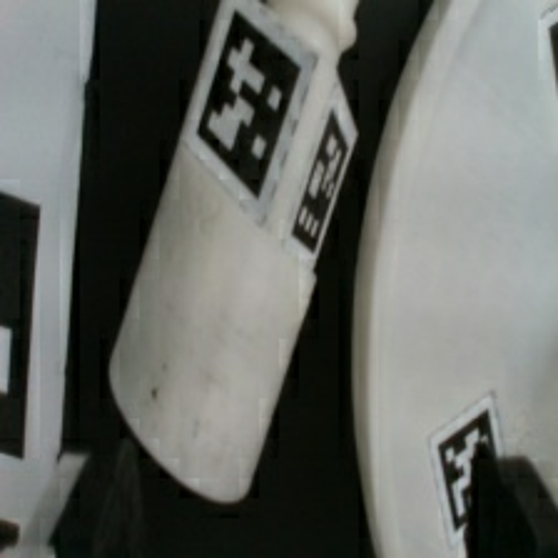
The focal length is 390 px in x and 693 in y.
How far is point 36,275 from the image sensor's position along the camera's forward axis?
123 millimetres

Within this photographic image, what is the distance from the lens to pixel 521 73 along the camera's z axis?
131 millimetres

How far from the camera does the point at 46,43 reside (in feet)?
0.388

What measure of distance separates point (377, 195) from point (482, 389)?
0.185 feet

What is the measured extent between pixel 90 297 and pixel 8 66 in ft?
0.148

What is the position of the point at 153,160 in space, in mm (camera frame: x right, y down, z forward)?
(-41, -20, 124)

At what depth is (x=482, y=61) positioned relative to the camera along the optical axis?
12.9 centimetres

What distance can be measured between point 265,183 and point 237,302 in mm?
17

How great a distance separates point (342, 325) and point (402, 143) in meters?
0.040

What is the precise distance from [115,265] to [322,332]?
0.069 metres

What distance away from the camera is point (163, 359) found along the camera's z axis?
9.4cm

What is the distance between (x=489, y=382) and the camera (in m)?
0.139

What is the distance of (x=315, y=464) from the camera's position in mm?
139

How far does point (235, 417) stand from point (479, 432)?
9.3 centimetres

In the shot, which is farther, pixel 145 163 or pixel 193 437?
pixel 145 163

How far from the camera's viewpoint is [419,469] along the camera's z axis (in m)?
0.138

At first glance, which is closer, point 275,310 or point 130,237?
point 275,310

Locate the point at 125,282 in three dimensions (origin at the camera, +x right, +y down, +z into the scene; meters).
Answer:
(-0.051, 0.001, 0.127)

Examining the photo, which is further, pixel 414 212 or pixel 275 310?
pixel 414 212

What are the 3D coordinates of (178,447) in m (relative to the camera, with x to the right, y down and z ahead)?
(-0.025, 0.023, 0.094)

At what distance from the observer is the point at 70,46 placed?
4.69 inches
